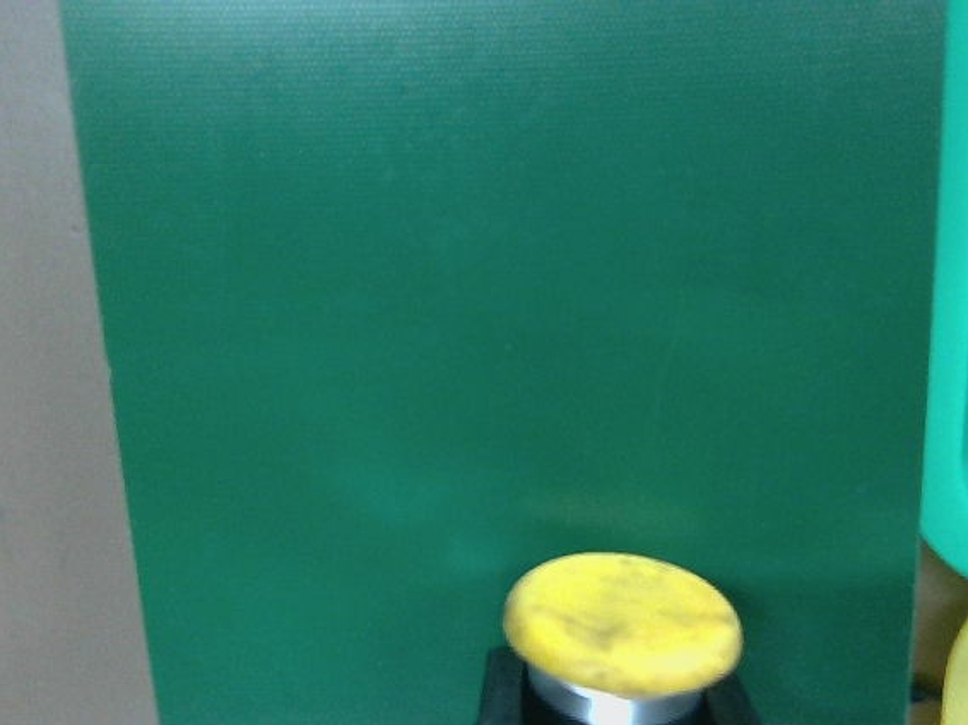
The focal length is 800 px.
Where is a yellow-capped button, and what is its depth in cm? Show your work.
Pixel: (626, 624)
Endpoints: (508, 595), (739, 653)
Size in pixels = √((739 - 508)² + (653 - 595)²) = 238 px
True size ≈ 3.9 cm
Distance from the camera = focal length × true size / size in pixels = 800 × 3.9 / 238 = 13.1 cm
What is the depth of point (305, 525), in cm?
14.8
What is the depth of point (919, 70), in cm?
13.3
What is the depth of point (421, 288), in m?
0.140
